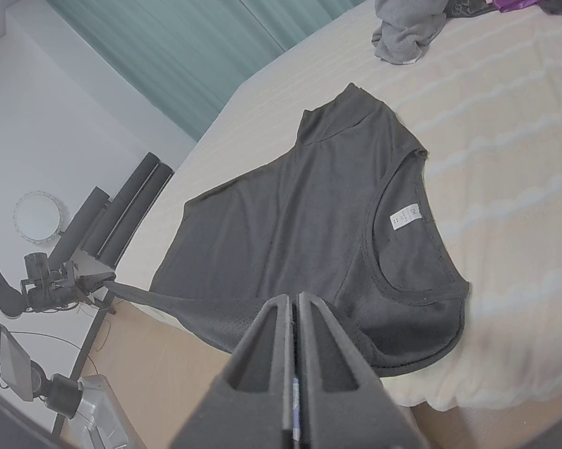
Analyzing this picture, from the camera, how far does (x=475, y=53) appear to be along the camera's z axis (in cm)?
24.4

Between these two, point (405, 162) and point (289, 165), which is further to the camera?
point (289, 165)

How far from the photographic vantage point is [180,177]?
39.37 inches

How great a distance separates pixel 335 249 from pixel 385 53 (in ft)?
1.323

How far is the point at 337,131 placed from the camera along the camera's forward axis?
378 millimetres

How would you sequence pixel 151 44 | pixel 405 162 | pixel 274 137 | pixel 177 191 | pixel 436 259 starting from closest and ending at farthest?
pixel 436 259 < pixel 405 162 < pixel 274 137 < pixel 177 191 < pixel 151 44

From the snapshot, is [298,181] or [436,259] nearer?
[436,259]

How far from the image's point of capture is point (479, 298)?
149 mm

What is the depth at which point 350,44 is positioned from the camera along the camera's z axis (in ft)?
1.940

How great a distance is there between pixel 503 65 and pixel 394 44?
200 millimetres

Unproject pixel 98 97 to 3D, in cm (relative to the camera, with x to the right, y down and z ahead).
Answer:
(-187.0, -118.0, 185.3)

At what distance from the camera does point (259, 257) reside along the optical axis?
1.150 feet

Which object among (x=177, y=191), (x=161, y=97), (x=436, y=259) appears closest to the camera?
(x=436, y=259)

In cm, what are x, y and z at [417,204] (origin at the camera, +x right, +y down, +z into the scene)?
(13.8, -1.6, 22.4)

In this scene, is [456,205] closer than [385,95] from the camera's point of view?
Yes

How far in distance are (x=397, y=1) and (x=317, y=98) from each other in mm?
282

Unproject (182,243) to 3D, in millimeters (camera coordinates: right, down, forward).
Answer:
(-234, 51, 565)

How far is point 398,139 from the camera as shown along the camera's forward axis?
0.269m

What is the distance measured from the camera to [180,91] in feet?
6.652

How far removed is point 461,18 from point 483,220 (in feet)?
1.527

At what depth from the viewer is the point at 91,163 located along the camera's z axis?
193.6cm

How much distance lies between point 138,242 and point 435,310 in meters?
0.971

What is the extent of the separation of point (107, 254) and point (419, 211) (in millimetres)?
2479
